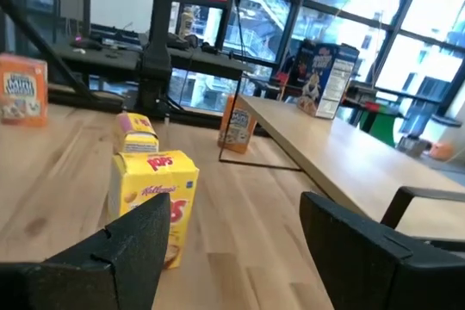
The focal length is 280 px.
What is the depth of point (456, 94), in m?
3.86
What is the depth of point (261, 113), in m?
0.43
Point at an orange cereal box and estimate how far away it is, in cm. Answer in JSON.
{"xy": [21, 71], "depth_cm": 49.6}
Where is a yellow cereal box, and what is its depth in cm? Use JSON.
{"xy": [148, 173], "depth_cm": 24.0}
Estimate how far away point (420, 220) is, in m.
0.22
